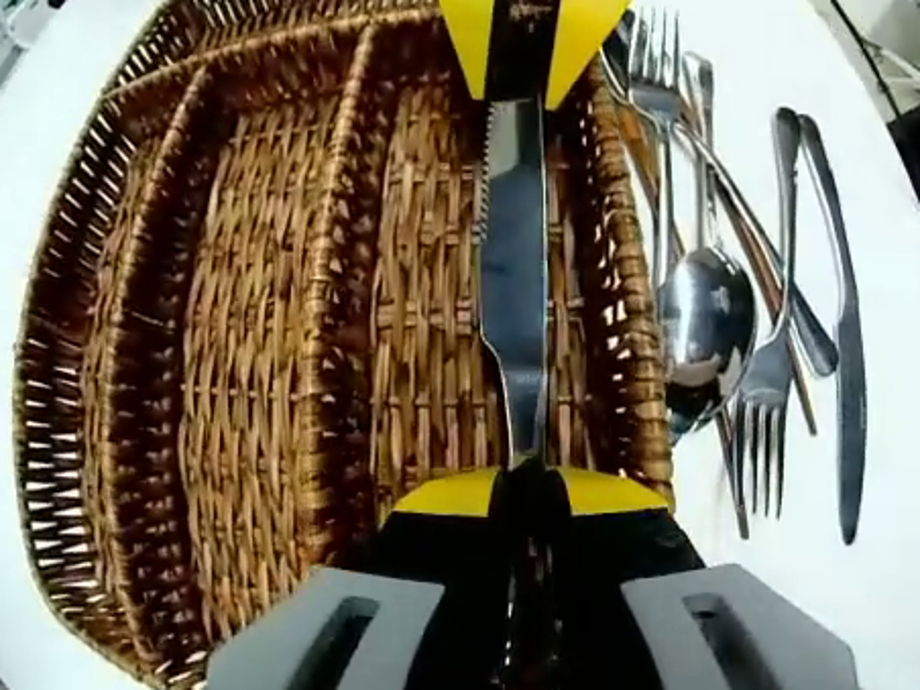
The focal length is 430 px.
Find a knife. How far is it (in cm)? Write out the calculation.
Position in the image: (515, 251)
Opposite edges: (481, 281), (546, 281)
Size in pixels = 546 - 481 = 65 px
Real size ~ 1.9 cm
Depth = focal length * real size / size in pixels = 430 * 1.9 / 65 = 12.6 cm
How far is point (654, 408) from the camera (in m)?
0.09
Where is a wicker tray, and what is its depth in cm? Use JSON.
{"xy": [249, 357], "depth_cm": 13.5}
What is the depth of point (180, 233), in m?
0.14
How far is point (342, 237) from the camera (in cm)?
12.0
